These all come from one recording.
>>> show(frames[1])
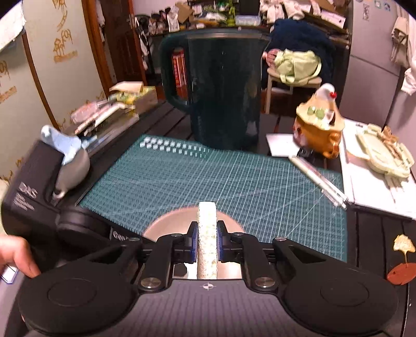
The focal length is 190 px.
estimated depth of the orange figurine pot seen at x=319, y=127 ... 29.3 cm.
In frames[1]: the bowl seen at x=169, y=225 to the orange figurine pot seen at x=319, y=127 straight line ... 29.4 cm.
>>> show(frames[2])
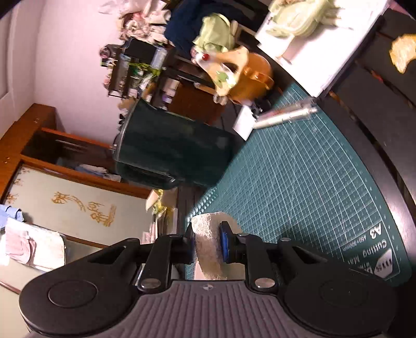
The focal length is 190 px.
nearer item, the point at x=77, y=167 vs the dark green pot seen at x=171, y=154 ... The dark green pot seen at x=171, y=154.
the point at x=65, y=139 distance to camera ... 213.9 cm.
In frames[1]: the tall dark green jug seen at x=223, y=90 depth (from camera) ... 29.8 cm.
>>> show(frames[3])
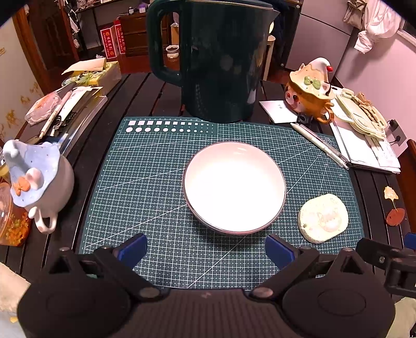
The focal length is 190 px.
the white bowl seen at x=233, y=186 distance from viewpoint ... 21.0 cm.
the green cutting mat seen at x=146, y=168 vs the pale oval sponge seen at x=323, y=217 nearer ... The pale oval sponge.
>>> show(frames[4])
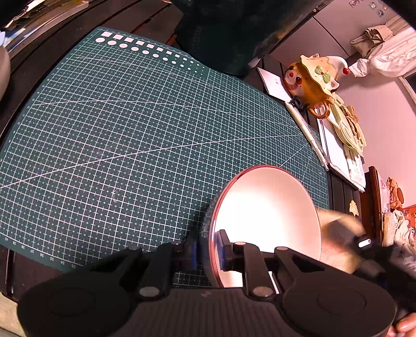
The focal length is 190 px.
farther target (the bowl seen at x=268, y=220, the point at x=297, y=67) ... The point at x=297, y=67.
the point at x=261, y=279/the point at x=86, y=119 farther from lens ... The point at x=86, y=119.
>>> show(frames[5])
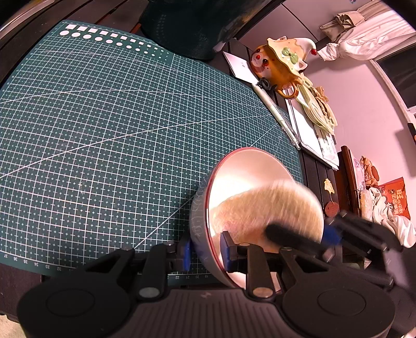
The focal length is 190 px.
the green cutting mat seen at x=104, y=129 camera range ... 15.7 cm.
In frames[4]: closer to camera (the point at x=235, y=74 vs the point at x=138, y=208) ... The point at x=138, y=208.
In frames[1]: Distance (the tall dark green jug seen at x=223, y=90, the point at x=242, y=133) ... 9.1 cm.
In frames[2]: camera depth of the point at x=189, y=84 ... 179.9 cm.
